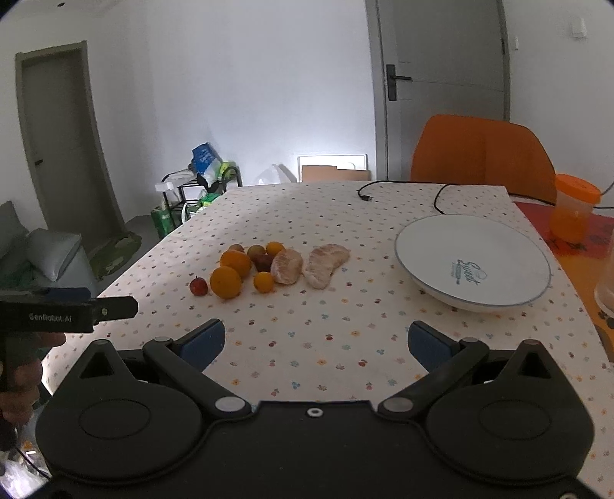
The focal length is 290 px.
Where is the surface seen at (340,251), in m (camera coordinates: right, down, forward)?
(0.034, -0.005, 0.385)

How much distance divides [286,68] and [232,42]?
44.9 centimetres

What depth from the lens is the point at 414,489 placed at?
0.108 ft

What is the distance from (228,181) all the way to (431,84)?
58.78 inches

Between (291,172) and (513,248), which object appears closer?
(513,248)

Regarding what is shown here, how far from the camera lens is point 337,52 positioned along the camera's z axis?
1422 millimetres

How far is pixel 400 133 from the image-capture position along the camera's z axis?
1.60 metres

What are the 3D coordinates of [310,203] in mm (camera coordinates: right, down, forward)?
(-11, -103, 568)

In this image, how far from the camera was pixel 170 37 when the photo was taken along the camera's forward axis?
1502 mm

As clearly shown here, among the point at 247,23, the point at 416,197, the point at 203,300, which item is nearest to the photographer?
the point at 203,300

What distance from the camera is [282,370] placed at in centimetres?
24.4

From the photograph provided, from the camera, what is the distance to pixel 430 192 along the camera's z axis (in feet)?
1.87

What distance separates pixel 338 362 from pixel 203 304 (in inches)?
7.29

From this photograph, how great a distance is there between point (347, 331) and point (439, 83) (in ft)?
5.57

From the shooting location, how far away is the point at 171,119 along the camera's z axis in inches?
73.97

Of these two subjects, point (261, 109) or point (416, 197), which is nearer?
point (416, 197)

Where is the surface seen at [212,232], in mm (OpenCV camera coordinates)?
(-192, -42, 508)

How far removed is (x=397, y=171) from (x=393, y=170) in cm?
2.6

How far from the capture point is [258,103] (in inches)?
67.32

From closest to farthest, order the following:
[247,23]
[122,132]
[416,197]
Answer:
[416,197] < [247,23] < [122,132]

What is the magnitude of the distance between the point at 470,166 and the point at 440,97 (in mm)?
1013

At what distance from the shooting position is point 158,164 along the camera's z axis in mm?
2124

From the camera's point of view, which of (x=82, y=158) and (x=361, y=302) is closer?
(x=361, y=302)
